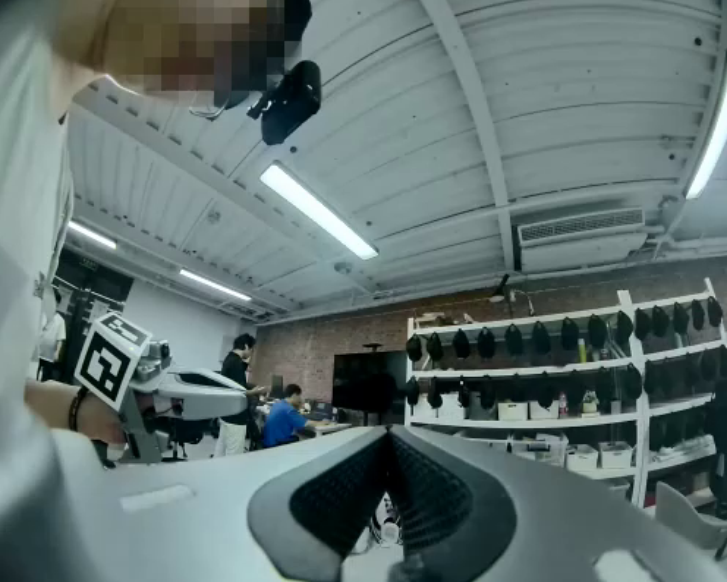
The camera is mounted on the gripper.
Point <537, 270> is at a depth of 194 cm.
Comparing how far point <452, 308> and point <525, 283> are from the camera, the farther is point <452, 308>.
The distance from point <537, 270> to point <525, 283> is 22 cm.
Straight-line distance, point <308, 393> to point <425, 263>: 283 cm.
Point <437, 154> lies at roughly 143 cm from the camera.
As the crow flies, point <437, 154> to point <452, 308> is 174 cm.
